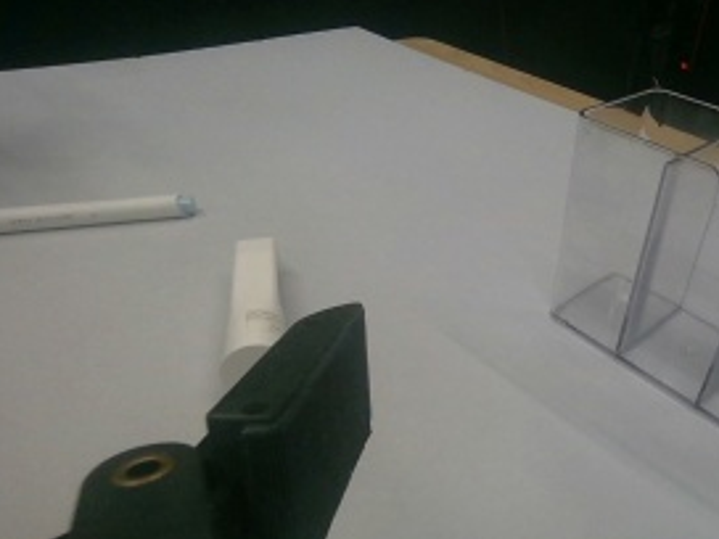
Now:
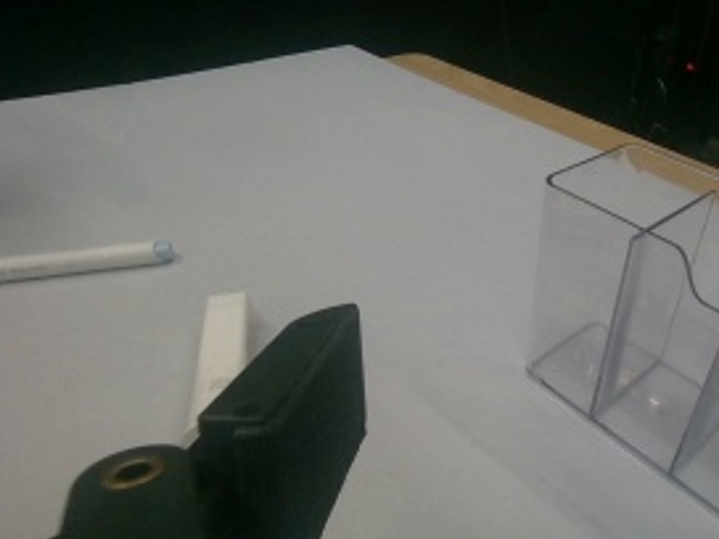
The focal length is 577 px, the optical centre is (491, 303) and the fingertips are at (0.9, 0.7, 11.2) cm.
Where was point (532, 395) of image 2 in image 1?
[557, 335]
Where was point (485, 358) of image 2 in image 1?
[508, 304]
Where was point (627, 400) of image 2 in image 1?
[651, 341]
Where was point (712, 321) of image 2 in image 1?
out of view
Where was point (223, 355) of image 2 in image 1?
[256, 293]
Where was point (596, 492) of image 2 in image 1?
[624, 423]
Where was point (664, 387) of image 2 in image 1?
[687, 330]
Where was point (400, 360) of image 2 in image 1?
[426, 304]
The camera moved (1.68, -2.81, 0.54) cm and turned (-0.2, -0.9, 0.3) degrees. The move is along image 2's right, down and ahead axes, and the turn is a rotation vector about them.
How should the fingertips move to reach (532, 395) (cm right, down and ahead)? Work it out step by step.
Match in image 1: (557, 335)
Lens distortion: small
Corrected for the turn = (557, 335) rotated by (0.2, 0.9, -0.3) degrees = (566, 333)
Parallax in y = 333 - 395 = -62 px
Pixels from centre = 333 - 303 = 30 px
Depth = (focal length * move down - pixels from centre * move ahead) / parallax = (577 * (-2.81) - 30 * 0.54) / (-62) = (-1621.37 - 16.2) / (-62) = -1637.57 / (-62) = 26.4 cm
Right of the camera = (x - centre x) * depth / focal length = (532 - 491) * 26.4 / 577 = 1.9 cm
Down from the camera = (y - centre y) * depth / focal length = (395 - 303) * 26.4 / 577 = 4.2 cm
Offset = (right, down, depth) - fingertips = (1.9, 4.2, 26.4) - (0.9, 0.7, 11.2) = (1.0, 3.5, 15.2) cm
Is that point where the fingertips would close? no
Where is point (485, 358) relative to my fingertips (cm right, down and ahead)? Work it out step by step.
Match in image 1: (508, 304)
Lens distortion: small
Corrected for the turn = (508, 304) rotated by (0.2, 0.9, -0.3) degrees = (517, 302)
Parallax in y = 302 - 358 = -56 px
Pixels from centre = 302 - 303 = -1 px
Depth = (focal length * move down - pixels from centre * move ahead) / parallax = (577 * (-2.81) - (-1) * 0.54) / (-56) = (-1621.37 - (-0.54)) / (-56) = -1620.83 / (-56) = 28.9 cm
Right of the camera = (x - centre x) * depth / focal length = (485 - 491) * 28.9 / 577 = -0.3 cm
Down from the camera = (y - centre y) * depth / focal length = (358 - 303) * 28.9 / 577 = 2.8 cm
Offset = (right, down, depth) - fingertips = (-0.3, 2.8, 28.9) - (0.9, 0.7, 11.2) = (-1.2, 2.1, 17.7) cm
Is that point where the fingertips would close? no
